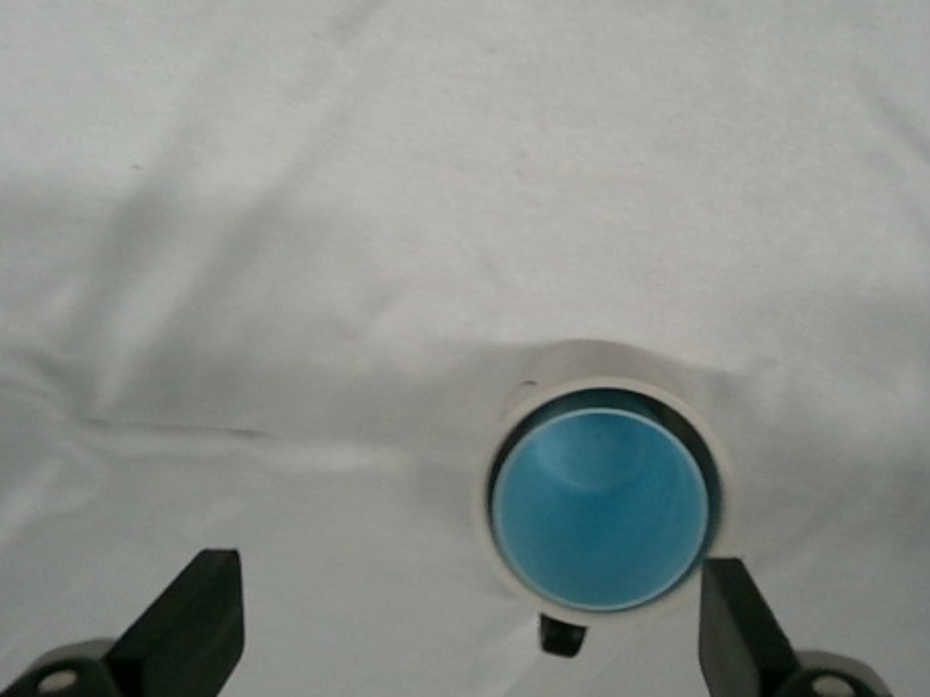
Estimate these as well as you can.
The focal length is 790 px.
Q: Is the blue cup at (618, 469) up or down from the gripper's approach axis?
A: Down.
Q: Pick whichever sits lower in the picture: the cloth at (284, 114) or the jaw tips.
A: The jaw tips.
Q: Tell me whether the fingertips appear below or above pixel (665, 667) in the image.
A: Above.
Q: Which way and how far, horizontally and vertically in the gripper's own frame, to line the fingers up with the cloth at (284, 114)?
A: 0.097 meters left and 0.127 meters up.
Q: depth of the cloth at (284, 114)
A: 0.353 meters.
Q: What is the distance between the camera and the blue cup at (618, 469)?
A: 0.358 meters.
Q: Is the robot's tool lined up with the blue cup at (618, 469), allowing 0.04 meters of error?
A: Nope.
